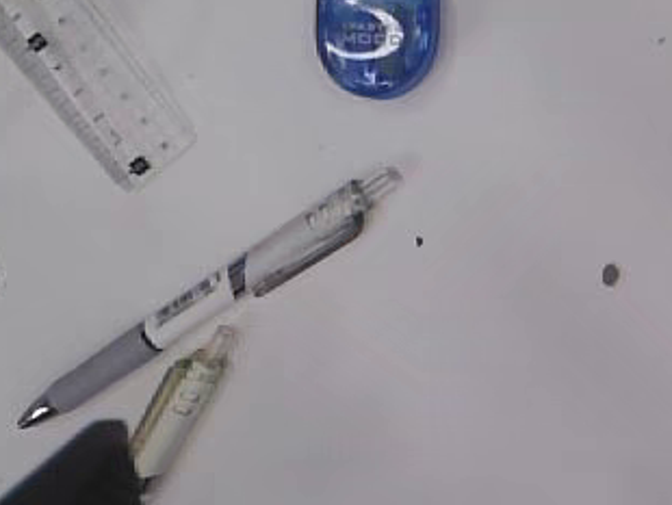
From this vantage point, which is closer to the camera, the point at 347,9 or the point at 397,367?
the point at 347,9

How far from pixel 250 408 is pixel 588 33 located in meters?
0.16

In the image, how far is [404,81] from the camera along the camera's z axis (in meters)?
0.32

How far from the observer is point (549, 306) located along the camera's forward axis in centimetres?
32.8

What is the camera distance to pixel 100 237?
1.177 feet

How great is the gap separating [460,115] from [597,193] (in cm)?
4.9

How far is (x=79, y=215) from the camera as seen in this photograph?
360mm

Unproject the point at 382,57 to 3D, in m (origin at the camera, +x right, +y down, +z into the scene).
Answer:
(0.014, -0.058, 0.313)

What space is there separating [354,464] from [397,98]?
0.12 meters

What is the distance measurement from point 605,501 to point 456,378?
0.06 metres

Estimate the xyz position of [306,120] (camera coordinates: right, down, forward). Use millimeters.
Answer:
(-9, -42, 339)

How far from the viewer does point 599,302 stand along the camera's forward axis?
325mm

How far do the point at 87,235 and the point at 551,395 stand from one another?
0.16 m

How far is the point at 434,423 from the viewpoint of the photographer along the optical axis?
0.34 m

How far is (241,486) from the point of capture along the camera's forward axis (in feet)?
1.17

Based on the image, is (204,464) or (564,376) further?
(204,464)

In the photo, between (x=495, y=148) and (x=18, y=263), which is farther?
(x=18, y=263)

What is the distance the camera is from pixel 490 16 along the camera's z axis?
1.058 feet

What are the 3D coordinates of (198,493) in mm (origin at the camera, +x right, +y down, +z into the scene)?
(-45, 80, 361)

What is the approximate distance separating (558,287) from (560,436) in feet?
0.16

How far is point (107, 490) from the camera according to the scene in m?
0.11
